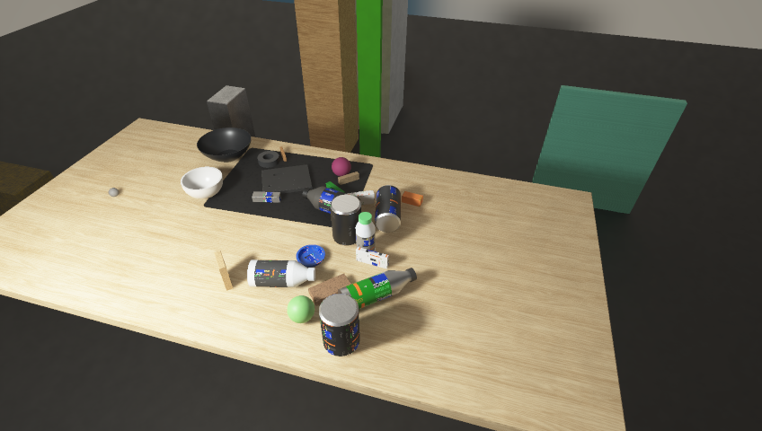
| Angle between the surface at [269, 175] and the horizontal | 0° |
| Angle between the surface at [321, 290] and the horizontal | 0° |
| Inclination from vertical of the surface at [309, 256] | 89° |
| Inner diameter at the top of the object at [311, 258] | 6 cm |
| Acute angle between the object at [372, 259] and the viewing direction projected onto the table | 71° |
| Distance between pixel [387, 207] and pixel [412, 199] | 12 cm |
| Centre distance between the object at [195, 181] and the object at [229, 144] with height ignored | 18 cm |
